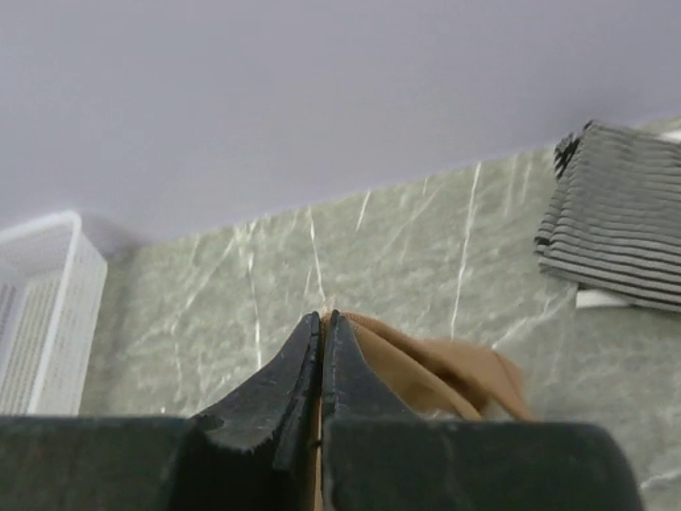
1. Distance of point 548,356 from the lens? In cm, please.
approximately 52.7 cm
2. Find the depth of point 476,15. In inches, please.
approximately 19.3 in
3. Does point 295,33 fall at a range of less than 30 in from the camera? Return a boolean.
true
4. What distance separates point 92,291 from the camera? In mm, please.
approximately 792 mm
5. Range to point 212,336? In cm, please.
approximately 70.7 cm
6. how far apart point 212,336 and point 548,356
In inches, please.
approximately 16.8 in
